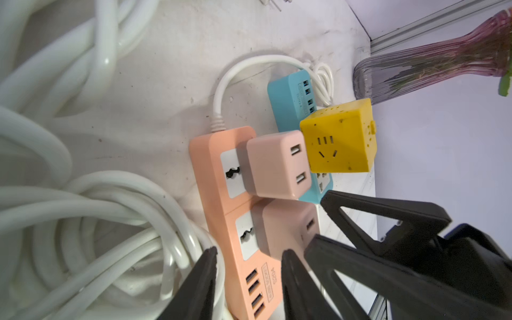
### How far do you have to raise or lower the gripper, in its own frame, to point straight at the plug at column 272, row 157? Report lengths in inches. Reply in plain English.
Offset is 1.3 inches up.

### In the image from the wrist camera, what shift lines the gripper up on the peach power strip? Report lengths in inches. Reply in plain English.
Move 0.0 inches right and 2.9 inches down.

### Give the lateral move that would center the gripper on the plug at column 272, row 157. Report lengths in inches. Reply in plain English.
0.6 inches right, more or less.

